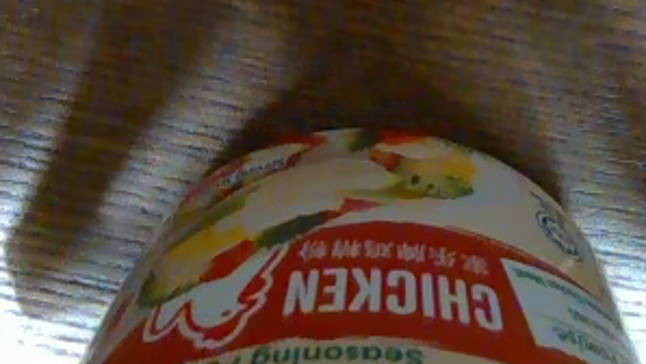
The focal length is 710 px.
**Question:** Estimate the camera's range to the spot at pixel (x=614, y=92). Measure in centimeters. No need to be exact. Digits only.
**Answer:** 8

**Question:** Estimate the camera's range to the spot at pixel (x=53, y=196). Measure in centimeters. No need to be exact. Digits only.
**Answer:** 10

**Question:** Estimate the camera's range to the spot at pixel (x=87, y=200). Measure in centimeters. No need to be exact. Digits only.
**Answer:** 10

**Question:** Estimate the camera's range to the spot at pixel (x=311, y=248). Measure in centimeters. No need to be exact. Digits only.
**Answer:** 7

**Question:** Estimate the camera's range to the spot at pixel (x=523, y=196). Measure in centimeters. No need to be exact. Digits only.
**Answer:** 8

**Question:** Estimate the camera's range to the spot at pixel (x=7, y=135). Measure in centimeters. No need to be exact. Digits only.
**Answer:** 10

